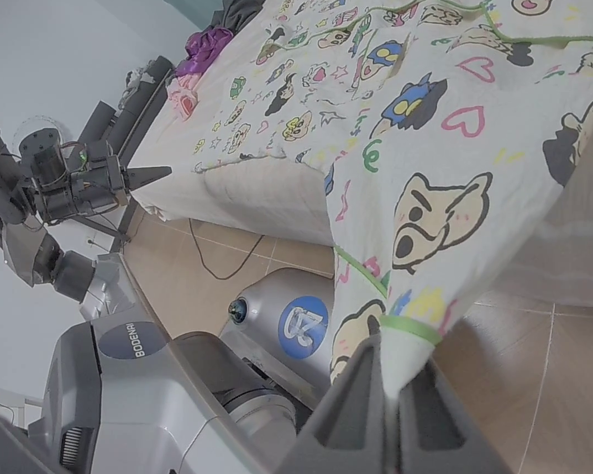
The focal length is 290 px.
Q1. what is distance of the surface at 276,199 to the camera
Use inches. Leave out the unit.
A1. 13.9

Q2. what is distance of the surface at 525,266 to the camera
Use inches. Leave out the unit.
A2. 7.2

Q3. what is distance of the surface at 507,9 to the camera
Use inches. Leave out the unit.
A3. 4.6

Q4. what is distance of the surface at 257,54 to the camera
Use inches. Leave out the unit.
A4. 20.4

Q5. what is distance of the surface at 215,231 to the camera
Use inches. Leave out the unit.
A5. 52.8

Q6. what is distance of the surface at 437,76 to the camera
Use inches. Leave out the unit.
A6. 4.8

